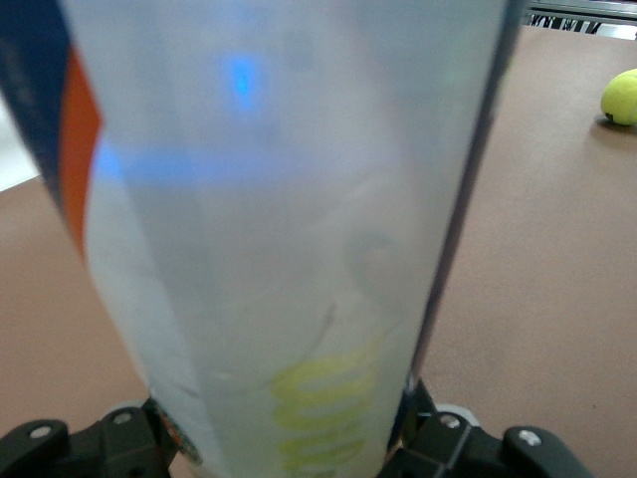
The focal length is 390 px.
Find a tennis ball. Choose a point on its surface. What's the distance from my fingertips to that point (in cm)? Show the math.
Where the fingertips would meet: pixel (297, 389), depth ~ 16.4 cm
Tennis ball: pixel (620, 94), depth ~ 47.2 cm
Ahead = object depth - fingertip depth = 47.2 - 16.4 = 30.8 cm
Right of the fingertips ~ 37.9 cm
Down from the fingertips ~ -24.6 cm
Straight-line distance = sqrt(ahead**2 + right**2 + down**2) = sqrt(30.8**2 + 37.9**2 + (-24.6)**2) = 54.7 cm
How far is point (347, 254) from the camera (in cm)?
6.7
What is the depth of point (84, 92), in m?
0.052
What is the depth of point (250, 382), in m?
0.077
